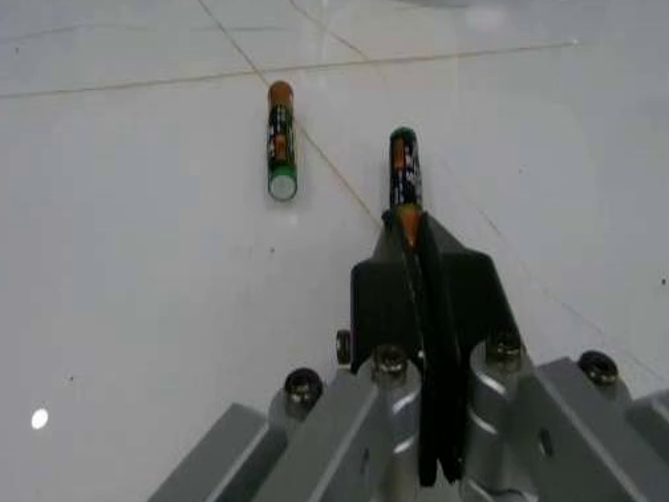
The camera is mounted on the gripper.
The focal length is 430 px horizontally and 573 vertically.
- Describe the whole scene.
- A gripper with black fingers and grey arms reaches over a whitish surface marked with thin brownish lines. Two small cylinders that look like batteries, with dark, green and orange colouring, are in view. One lies by itself on the surface, while the other is at the tips of the gripper's fingers.
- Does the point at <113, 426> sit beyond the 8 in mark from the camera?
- No.
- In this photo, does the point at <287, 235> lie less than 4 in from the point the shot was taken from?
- No.
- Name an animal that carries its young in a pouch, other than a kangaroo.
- A wombat carries its young in a pouch.
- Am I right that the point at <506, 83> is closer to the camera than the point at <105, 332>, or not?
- No.
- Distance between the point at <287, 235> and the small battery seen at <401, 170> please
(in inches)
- 1.7 in.
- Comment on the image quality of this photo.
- The photo is somewhat soft and grainy, with a small bright glare spot near the lower left.
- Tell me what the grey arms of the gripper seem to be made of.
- The grey arms look like they are made of metal.
